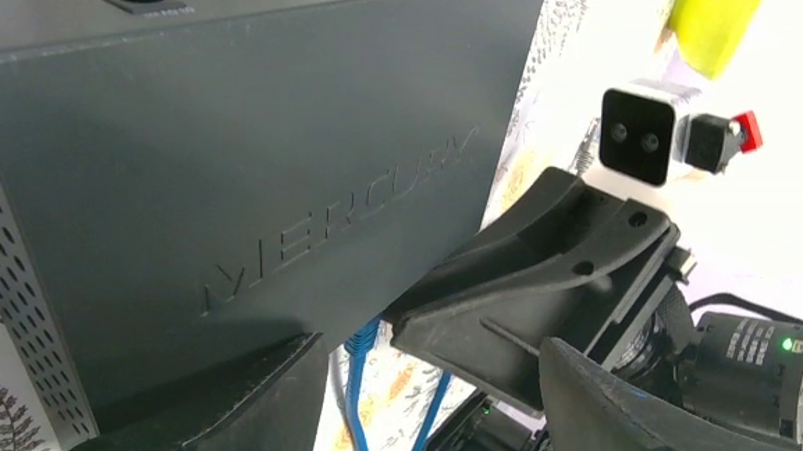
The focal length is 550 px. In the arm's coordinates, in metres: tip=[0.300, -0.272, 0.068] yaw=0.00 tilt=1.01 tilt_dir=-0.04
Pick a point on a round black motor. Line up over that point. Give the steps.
Round black motor: at (749, 375)
Going straight down, the gripper lands at: (345, 301)
Error right in the picture ≈ 0.119 m
Error up in the picture ≈ -0.100 m
Picture right, in the arm's axes = (cos(yaw), sin(yaw)) = (cos(0.00), sin(0.00)) = (1.000, 0.000)
Picture up, in the arm's axes = (-sin(yaw), cos(yaw)) = (0.000, 1.000)
Move = error right × picture right + error up × picture up = 0.119 × (1.000, 0.000) + (-0.100) × (0.000, 1.000) = (0.119, -0.100) m
Goal = tip + move = (0.300, -0.272) + (0.119, -0.100) = (0.419, -0.372) m
Distance to move = √(0.119² + (-0.100)²) = 0.155 m
Lined up before the move (within 0.02 m)? 0.155 ≥ 0.02, so no
